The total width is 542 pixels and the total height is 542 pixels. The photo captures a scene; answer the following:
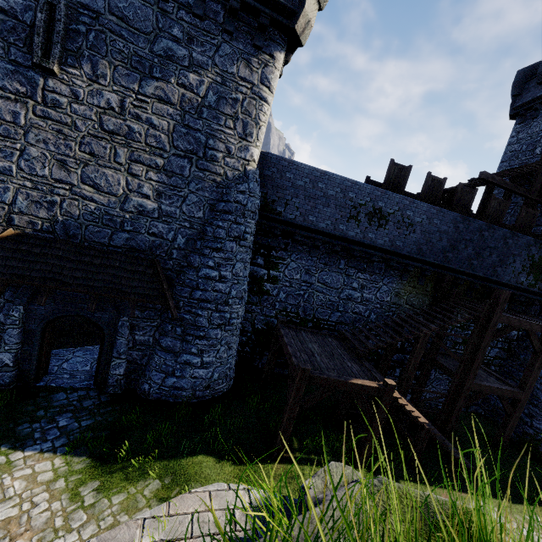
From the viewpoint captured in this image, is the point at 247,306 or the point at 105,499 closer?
the point at 105,499

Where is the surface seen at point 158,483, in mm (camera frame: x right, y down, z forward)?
(-2987, 5670, 7215)

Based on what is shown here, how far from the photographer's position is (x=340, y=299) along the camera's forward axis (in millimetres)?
13758

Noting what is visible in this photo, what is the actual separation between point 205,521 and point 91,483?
22.7 feet

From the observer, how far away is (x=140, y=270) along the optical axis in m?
9.31

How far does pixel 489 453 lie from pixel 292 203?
13.9 metres

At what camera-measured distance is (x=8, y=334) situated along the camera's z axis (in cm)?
877

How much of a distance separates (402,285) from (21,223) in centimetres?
1579

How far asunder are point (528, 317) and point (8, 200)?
22200 mm

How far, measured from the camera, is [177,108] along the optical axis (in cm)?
891

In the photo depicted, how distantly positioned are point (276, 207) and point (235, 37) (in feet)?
19.5

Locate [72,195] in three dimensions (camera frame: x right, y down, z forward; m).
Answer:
(-6.30, -2.41, 8.60)

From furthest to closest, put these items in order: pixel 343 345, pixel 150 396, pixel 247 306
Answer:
pixel 247 306 > pixel 343 345 > pixel 150 396

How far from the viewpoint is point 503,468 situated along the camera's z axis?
11070mm

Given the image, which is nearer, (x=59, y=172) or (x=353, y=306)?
(x=59, y=172)

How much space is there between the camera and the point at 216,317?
1005 cm

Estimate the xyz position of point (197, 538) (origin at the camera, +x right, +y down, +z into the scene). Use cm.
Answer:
(-59, 215, 218)

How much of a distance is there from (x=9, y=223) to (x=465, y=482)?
1760 cm

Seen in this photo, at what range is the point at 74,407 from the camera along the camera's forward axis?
9.02m

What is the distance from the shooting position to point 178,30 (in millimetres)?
8438

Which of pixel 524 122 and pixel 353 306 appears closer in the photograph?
pixel 353 306

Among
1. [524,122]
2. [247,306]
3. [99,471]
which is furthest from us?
[524,122]

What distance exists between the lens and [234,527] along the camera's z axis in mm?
2330
